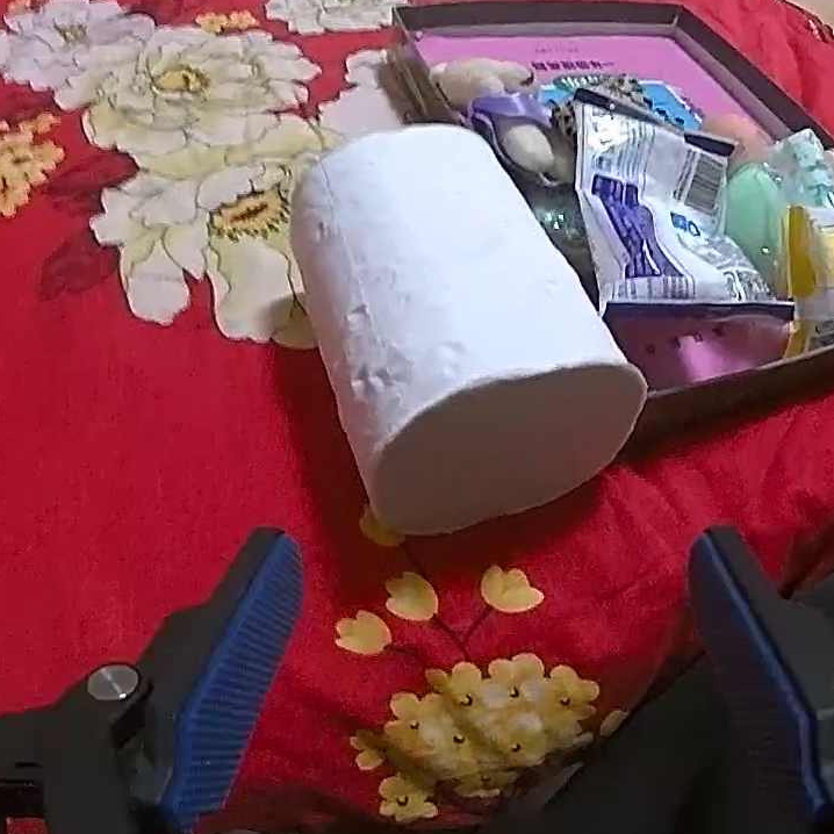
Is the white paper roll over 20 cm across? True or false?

False

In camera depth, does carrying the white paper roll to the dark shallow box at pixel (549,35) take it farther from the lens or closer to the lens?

farther

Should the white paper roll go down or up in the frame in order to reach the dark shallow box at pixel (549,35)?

up

